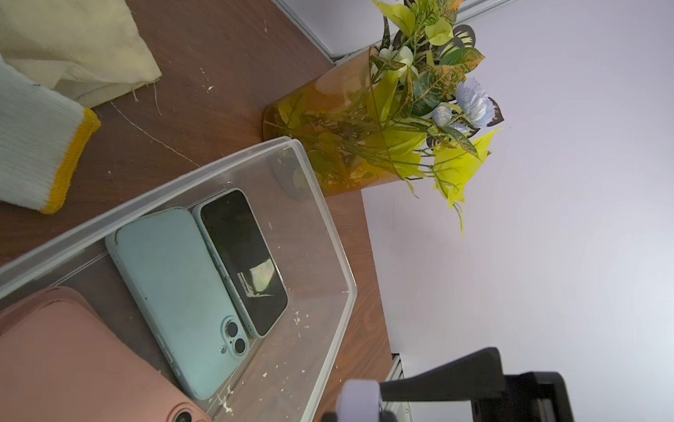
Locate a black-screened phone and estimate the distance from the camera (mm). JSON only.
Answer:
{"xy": [244, 258], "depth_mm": 327}

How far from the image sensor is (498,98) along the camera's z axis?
654 mm

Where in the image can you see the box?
(321, 218)

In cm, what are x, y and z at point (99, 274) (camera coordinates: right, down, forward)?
(-16.8, 4.3, 21.4)

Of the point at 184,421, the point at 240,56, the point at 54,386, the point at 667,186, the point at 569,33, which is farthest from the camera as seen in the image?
the point at 569,33

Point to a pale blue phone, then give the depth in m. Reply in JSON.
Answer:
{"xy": [179, 295], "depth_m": 0.247}

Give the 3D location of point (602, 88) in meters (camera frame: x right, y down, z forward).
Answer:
(0.508, -0.216, 0.581)

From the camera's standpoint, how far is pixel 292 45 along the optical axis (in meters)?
0.572

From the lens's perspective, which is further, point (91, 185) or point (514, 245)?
point (514, 245)

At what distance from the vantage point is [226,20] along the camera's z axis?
410 mm

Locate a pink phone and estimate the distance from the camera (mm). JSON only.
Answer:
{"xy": [50, 375], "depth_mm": 161}

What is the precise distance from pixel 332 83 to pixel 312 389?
0.343m

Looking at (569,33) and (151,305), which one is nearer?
(151,305)

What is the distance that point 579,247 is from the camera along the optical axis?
588 millimetres

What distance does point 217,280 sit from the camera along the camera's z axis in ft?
0.934

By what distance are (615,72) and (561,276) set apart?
1.234ft

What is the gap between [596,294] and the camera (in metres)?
0.576

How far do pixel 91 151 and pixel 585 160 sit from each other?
2.502 feet

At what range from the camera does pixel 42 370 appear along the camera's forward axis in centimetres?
15.9

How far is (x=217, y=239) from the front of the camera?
0.299 metres

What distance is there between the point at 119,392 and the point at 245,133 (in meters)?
0.289
